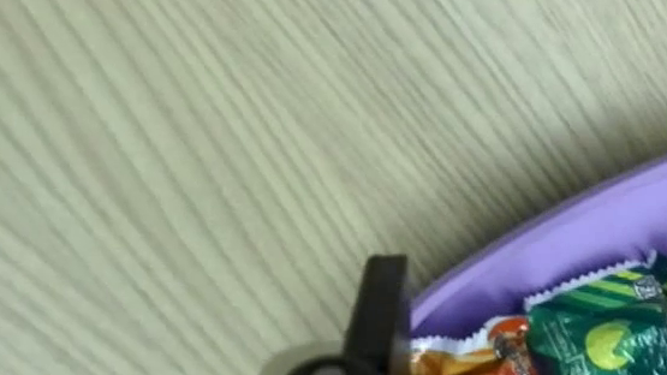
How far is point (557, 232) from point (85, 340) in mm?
138

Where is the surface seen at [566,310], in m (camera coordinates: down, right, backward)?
(0.037, 0.070, -0.257)

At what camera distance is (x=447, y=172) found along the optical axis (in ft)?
0.852

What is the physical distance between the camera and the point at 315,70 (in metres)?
0.246

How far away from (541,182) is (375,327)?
0.481 ft

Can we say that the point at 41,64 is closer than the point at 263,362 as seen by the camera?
Yes

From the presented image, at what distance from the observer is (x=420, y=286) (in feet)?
0.879

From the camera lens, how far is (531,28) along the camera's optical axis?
25.1 centimetres

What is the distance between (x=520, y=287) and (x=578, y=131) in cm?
5.1

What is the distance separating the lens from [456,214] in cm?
26.3

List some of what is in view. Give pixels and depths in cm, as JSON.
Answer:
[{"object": "tray", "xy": [655, 214], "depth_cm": 26.4}, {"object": "green granola bar", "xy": [611, 363], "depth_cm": 25.3}]

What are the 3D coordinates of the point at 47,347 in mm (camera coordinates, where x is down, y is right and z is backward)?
(44, -77, -257)

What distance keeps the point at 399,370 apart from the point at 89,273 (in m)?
0.142

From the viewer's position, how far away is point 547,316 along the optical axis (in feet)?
0.844

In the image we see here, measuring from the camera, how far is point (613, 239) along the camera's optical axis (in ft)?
0.868

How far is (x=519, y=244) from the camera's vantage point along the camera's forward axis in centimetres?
25.1
